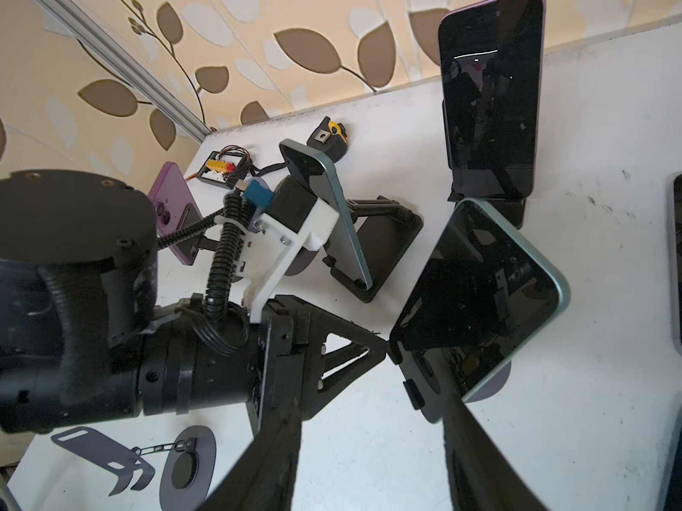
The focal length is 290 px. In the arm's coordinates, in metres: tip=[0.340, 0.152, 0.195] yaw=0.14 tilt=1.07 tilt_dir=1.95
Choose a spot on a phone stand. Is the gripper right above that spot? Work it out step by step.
Phone stand: pixel (385, 242)
Where the gripper would land: (458, 425)
Error right in the image ≈ -0.055 m
Error up in the image ≈ 0.179 m
Image right, in the arm's axes = (cos(yaw), sin(yaw)) = (cos(0.14), sin(0.14)) = (0.990, 0.140)
Image up, in the arm's axes = (-sin(yaw), cos(yaw)) = (-0.140, 0.990)
Move = error right · image right + error up · image up = -0.055 · (0.990, 0.140) + 0.179 · (-0.140, 0.990) = (-0.080, 0.170) m
New position = tip + move = (0.340, 0.152) + (-0.080, 0.170) = (0.260, 0.322) m
Length of the move = √((-0.080)² + 0.170²) = 0.188 m
Lined up (within 0.02 m)? 0.188 ≥ 0.02, so no
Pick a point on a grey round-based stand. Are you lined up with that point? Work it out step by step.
Grey round-based stand: pixel (189, 467)
Where the gripper would land: (458, 425)
Error right in the image ≈ -0.306 m
Error up in the image ≈ -0.034 m
Image right, in the arm's axes = (cos(yaw), sin(yaw)) = (cos(0.14), sin(0.14)) = (0.990, 0.140)
Image up, in the arm's axes = (-sin(yaw), cos(yaw)) = (-0.140, 0.990)
Move = error right · image right + error up · image up = -0.306 · (0.990, 0.140) + (-0.034) · (-0.140, 0.990) = (-0.298, -0.077) m
New position = tip + move = (0.340, 0.152) + (-0.298, -0.077) = (0.042, 0.075) m
Length of the move = √((-0.298)² + (-0.077)²) = 0.308 m
Lined up (within 0.02 m)? 0.308 ≥ 0.02, so no
